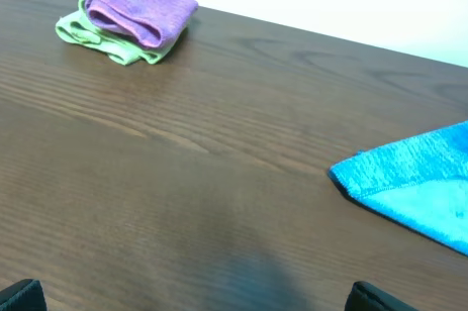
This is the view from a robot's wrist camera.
- Would rotating the camera to the right push the purple cloth at column 151, row 20 further from the centre of view?
- yes
- With 12 o'clock as straight ahead, which is closer to the direction of the purple cloth at column 151, row 20 for a viewer in front of the camera looking back at it: 3 o'clock or 9 o'clock?
- 3 o'clock
